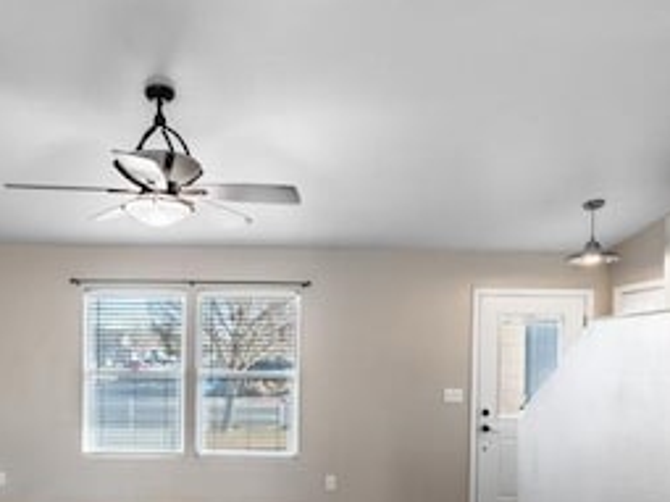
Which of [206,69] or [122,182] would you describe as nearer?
[206,69]

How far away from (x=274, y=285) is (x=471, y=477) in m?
2.32

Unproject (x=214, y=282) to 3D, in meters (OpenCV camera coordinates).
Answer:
(-1.06, 0.30, 5.41)

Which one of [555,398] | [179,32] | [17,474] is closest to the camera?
[179,32]

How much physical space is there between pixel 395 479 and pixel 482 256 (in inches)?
80.3

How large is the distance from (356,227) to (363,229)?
0.09 m

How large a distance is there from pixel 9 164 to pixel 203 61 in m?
1.66

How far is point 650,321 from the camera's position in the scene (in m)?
3.10

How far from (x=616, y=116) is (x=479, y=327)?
2377 mm

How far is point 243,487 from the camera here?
5.16 metres

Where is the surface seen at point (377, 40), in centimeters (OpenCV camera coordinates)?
(14, -84, 295)

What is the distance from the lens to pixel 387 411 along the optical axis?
5455 millimetres

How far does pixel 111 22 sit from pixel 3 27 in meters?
0.45

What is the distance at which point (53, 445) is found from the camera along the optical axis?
197 inches

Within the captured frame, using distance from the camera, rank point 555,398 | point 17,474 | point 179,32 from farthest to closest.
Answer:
point 17,474 → point 555,398 → point 179,32

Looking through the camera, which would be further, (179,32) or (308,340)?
(308,340)

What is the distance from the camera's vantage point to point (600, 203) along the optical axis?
484cm

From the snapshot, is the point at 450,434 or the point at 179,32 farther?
the point at 450,434

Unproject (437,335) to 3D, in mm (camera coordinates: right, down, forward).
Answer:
(820, 765, 5634)

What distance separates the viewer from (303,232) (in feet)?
17.0

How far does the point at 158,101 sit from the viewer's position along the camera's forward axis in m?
3.10

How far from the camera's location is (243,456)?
5221 mm

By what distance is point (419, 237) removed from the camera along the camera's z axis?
541cm
